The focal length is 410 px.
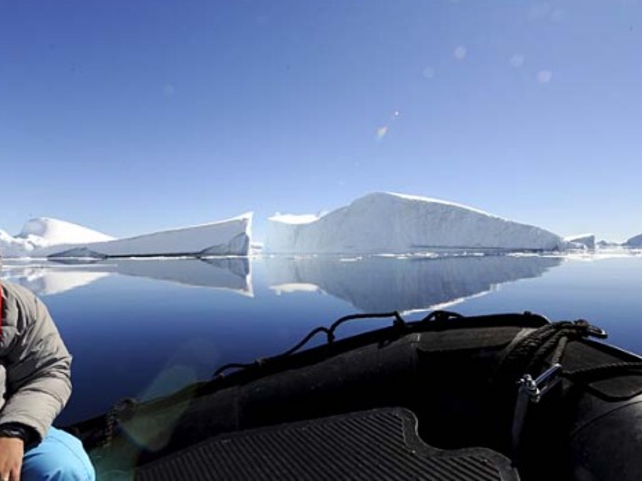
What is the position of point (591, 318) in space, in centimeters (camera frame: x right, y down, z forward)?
(602, 175, 951)

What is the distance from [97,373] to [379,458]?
4859 millimetres

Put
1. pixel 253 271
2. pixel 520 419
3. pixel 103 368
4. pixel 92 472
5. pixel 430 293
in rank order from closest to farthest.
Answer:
pixel 92 472 → pixel 520 419 → pixel 103 368 → pixel 430 293 → pixel 253 271

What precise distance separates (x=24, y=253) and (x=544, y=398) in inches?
2843

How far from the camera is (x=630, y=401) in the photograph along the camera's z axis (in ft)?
5.44

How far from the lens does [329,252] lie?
2884 inches

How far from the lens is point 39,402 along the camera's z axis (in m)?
1.36

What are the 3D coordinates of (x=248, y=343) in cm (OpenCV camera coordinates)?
(-128, 181, 723)

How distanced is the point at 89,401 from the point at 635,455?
15.5 feet

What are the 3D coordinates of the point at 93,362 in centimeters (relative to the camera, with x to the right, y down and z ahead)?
(-329, 177, 585)

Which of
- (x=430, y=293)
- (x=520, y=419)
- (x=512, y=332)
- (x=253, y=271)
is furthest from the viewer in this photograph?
(x=253, y=271)

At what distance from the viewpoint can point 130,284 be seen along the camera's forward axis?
1824cm

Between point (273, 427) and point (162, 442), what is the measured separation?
2.09ft

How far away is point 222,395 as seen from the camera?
8.18ft

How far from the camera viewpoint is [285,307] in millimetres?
11857

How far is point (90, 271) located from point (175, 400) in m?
28.3

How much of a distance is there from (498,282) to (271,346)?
50.1ft

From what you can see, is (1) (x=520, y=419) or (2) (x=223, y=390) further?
(2) (x=223, y=390)

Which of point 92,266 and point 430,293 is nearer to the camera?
point 430,293

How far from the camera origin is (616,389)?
1.74m

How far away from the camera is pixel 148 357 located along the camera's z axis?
6258mm

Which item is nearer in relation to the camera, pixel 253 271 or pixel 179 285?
pixel 179 285

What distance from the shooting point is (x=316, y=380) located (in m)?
2.43
